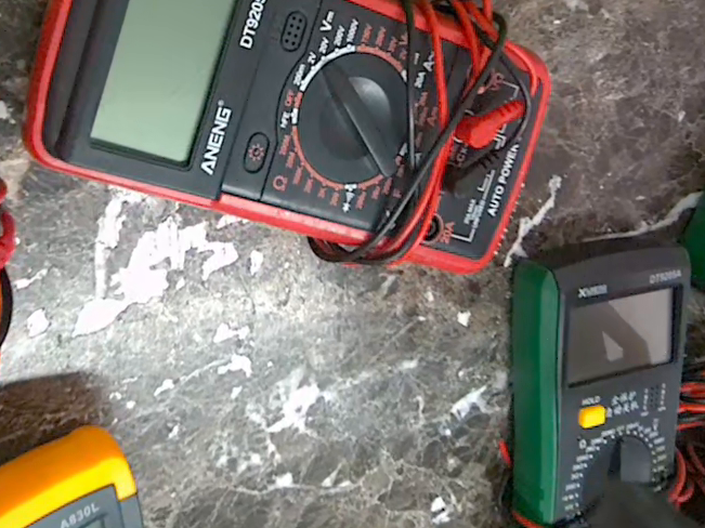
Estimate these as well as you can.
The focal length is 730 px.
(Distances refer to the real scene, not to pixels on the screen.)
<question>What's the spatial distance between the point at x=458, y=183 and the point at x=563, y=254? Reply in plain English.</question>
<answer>Straight line: 11 cm.</answer>
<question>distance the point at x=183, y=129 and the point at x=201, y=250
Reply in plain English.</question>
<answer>Just about 6 cm.</answer>
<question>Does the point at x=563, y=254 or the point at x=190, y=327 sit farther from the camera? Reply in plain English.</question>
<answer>The point at x=563, y=254 is further away.</answer>
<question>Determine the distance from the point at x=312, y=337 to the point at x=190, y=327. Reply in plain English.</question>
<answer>approx 5 cm</answer>
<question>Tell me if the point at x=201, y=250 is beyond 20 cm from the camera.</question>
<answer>yep</answer>
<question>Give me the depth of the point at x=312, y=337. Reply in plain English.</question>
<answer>Roughly 32 cm.</answer>
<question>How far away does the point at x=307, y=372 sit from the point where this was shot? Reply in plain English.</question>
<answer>That's 32 cm.</answer>
